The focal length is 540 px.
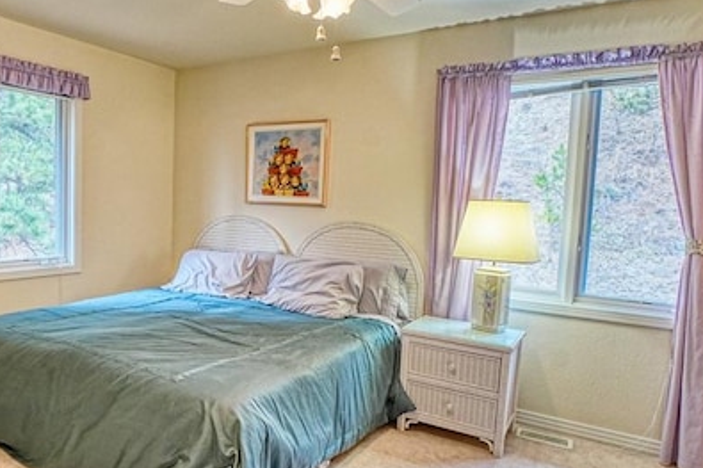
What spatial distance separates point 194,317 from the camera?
2972 mm

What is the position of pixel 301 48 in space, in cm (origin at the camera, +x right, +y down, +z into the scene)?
(-38, -134, 392)

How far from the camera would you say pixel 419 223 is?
3607 millimetres

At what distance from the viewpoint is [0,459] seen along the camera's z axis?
2274 mm

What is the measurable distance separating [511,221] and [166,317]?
6.39 ft

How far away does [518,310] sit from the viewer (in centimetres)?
335

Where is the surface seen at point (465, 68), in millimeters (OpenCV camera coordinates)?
(653, -983, 3363)

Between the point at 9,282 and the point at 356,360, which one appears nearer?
the point at 356,360

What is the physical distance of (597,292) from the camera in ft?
10.6

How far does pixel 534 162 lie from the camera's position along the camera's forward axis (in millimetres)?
3354

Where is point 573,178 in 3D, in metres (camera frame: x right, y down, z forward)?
(1.22, -0.30, 3.24)

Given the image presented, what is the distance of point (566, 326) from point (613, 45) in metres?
1.53

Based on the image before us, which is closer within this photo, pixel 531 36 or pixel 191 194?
pixel 531 36

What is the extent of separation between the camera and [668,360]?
3.02 metres

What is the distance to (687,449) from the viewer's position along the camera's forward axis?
9.29ft

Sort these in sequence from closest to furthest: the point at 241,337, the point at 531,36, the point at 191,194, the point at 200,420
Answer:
the point at 200,420, the point at 241,337, the point at 531,36, the point at 191,194

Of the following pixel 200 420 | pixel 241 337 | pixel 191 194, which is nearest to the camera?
pixel 200 420

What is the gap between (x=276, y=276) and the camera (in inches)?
143

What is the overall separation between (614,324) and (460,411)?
0.98 metres

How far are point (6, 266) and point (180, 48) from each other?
1.97m

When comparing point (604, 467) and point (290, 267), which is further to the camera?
point (290, 267)

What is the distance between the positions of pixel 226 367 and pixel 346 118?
217cm

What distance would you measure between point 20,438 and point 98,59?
8.96 ft
